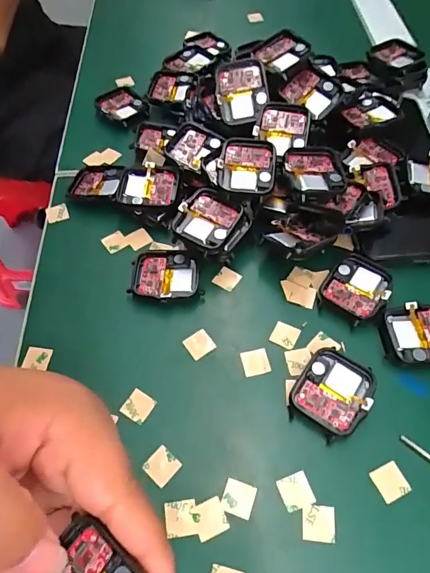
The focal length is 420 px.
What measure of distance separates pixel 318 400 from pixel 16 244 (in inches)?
48.39

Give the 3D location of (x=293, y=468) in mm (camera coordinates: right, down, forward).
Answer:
(40, 94, 217)

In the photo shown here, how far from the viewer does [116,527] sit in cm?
15.4

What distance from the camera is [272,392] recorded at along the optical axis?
241 millimetres

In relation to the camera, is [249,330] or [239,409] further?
[249,330]

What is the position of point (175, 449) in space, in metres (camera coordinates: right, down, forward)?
(-0.021, 0.087, 0.225)

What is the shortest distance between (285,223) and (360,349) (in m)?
0.093

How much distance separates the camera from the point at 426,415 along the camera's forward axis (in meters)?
0.230

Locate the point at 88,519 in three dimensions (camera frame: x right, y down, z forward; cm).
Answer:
(-4.8, 8.9, 16.2)

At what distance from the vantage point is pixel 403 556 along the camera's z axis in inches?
7.74

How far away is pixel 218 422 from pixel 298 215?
0.458ft

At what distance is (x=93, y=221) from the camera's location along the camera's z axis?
308 millimetres

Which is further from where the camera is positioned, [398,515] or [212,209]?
[212,209]

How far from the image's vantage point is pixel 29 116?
0.611 m

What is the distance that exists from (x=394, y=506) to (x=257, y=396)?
85 millimetres

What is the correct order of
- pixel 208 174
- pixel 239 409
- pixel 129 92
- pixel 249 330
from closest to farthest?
pixel 239 409, pixel 249 330, pixel 208 174, pixel 129 92

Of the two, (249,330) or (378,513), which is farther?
(249,330)

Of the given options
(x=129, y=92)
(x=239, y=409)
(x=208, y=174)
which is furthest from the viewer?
(x=129, y=92)

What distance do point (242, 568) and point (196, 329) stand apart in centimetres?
12.6

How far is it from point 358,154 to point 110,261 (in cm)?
19.8

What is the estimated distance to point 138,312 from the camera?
274 mm

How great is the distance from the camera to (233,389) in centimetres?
24.2

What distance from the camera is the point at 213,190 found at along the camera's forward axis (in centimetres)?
28.1
